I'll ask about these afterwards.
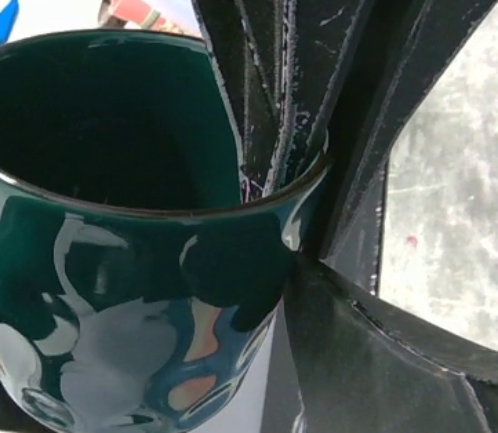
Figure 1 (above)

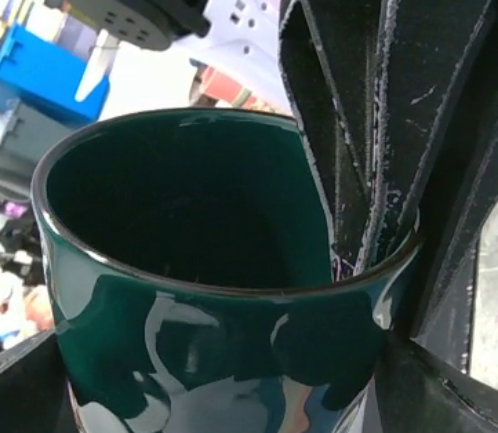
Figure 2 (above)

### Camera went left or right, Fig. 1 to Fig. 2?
left

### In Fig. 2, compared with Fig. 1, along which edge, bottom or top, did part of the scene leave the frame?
bottom

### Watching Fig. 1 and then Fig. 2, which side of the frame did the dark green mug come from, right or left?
left

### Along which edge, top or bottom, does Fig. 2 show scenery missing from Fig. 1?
top

